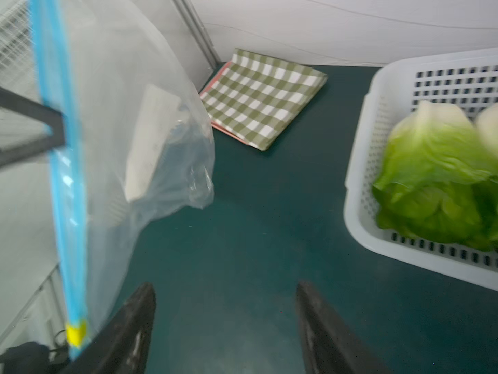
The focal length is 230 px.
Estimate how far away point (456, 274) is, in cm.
19.6
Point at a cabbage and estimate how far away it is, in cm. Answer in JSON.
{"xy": [440, 169], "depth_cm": 23.2}
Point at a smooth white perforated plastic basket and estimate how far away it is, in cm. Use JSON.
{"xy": [471, 79], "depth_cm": 32.3}
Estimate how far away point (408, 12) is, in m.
0.40
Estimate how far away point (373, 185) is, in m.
0.28
